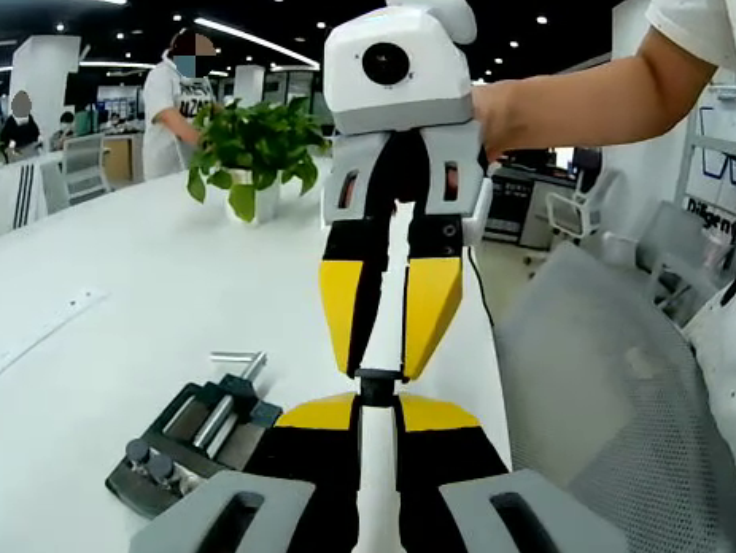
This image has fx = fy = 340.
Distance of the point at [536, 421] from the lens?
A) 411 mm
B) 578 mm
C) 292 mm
C) 292 mm
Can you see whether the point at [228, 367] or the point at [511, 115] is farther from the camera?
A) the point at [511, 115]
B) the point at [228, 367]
B) the point at [228, 367]
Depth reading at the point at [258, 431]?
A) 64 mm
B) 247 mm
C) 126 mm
B) 247 mm
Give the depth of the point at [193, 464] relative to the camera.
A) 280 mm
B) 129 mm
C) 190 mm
C) 190 mm
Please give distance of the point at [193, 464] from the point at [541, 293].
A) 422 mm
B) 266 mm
A) 422 mm
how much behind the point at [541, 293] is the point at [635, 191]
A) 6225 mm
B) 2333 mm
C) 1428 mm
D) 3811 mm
C) 1428 mm
